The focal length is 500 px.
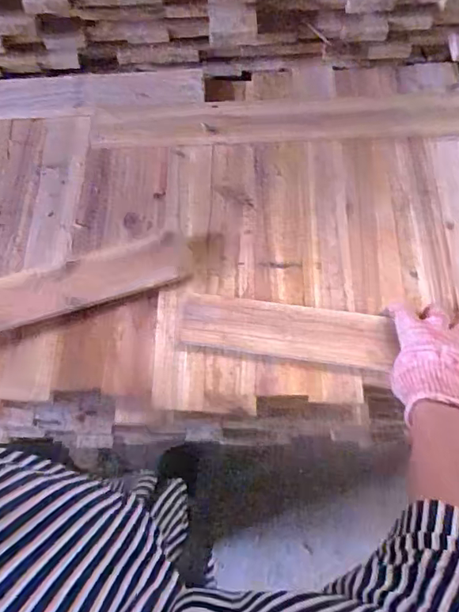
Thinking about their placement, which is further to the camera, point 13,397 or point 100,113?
point 100,113

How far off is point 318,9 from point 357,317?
422 millimetres

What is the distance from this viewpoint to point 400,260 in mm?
642

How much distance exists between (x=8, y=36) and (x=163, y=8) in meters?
0.242

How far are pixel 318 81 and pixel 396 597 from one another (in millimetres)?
667

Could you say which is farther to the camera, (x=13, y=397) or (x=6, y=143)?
(x=6, y=143)

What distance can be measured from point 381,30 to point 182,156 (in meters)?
0.335

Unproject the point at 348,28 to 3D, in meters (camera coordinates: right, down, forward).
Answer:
(0.169, -0.394, 0.677)

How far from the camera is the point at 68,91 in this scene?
2.320 feet

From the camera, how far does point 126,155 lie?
69.0 cm

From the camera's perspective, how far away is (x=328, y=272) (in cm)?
64.1

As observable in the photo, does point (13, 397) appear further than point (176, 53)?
No

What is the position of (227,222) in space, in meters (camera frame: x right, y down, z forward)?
(-0.003, -0.114, 0.664)

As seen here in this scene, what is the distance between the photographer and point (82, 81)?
70.9 cm

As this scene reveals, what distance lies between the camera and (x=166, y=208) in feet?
2.205

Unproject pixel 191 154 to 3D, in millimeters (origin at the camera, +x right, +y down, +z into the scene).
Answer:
(-54, -216, 691)

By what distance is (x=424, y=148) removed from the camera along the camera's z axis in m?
0.681

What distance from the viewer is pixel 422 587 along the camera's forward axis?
31.6cm

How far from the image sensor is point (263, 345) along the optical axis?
1.957 feet

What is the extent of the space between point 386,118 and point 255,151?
0.190m

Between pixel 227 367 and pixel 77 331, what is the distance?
7.64 inches
